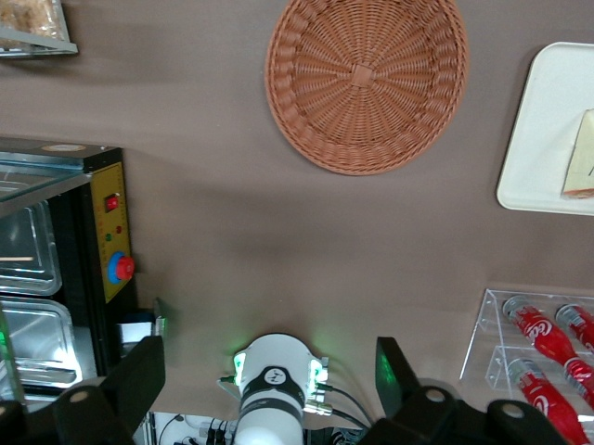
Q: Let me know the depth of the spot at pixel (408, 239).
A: Roughly 67.0 centimetres from the viewpoint.
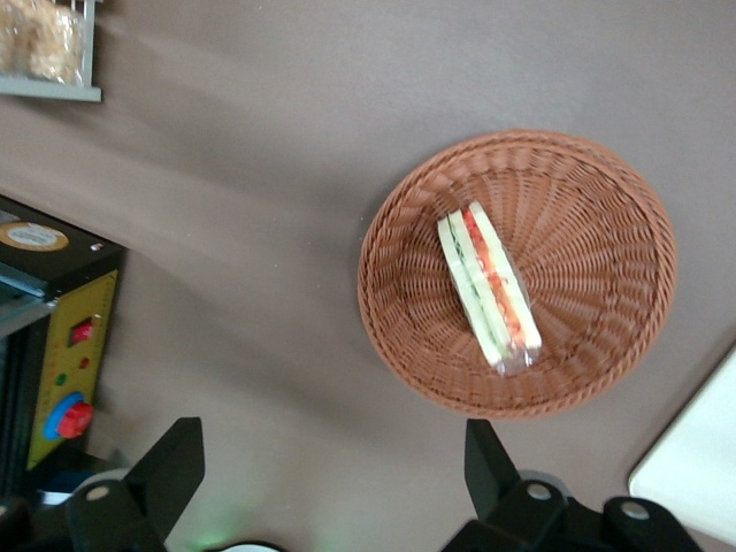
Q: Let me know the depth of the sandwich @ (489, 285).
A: Roughly 39.2 centimetres from the viewpoint.
